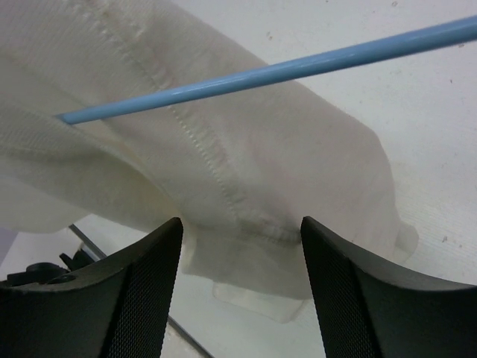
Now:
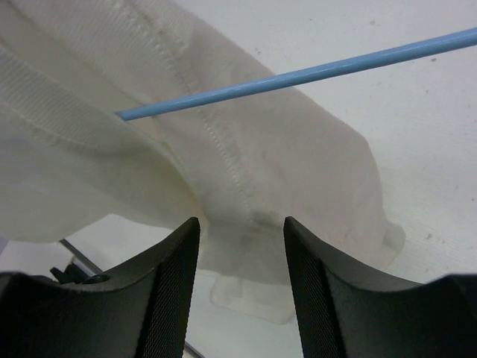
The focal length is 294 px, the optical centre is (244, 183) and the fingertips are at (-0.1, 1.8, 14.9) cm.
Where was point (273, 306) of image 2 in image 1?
[276, 304]
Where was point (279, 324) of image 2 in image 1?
[281, 322]
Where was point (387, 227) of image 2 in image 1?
[399, 228]
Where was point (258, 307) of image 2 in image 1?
[261, 304]
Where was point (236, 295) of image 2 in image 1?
[239, 291]
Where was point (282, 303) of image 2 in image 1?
[284, 303]
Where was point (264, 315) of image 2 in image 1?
[267, 312]
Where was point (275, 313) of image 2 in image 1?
[277, 312]
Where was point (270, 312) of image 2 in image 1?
[272, 310]
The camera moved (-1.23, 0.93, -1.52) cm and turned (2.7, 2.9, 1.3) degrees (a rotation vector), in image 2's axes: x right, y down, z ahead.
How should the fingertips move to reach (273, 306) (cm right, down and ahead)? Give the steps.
Same point in image 1: (276, 304)
Lens distortion: small, but there's too little parallax to triangulate reliably
Estimated depth ≈ 36.5 cm
Right of the camera = (x − centre x) × depth / focal length = (273 − 244) × 36.5 / 294 = 3.6 cm
Down from the camera = (y − centre y) × depth / focal length = (306 − 183) × 36.5 / 294 = 15.3 cm
From the fingertips = (right, down, depth) − fingertips = (3.6, 15.3, 36.5) − (-0.1, 1.8, 14.9) = (3.7, 13.5, 21.6) cm
If I closed now, would that point be between the fingertips? no
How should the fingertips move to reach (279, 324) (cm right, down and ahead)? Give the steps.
Same point in image 1: (281, 322)
Lens distortion: small
With the camera's turn undone = (281, 322) rotated by (-2.7, -2.9, -1.3) degrees = (270, 338)
Disparity in y = 338 − 324 = 14 px
Pixels from centre = 338 − 183 = 155 px
Depth = (focal length × move down − pixels from centre × move ahead) / disparity = (294 × 0.93 − 155 × (-1.52)) / 14 = (273.42 − (-235.6)) / 14 = 509.02 / 14 = 36.4 cm
Right of the camera = (x − centre x) × depth / focal length = (279 − 244) × 36.4 / 294 = 4.3 cm
Down from the camera = (y − centre y) × depth / focal length = (324 − 183) × 36.4 / 294 = 17.5 cm
From the fingertips = (right, down, depth) − fingertips = (4.3, 17.5, 36.4) − (-0.1, 1.8, 14.9) = (4.4, 15.7, 21.5) cm
If I closed now, would that point be between the fingertips? no
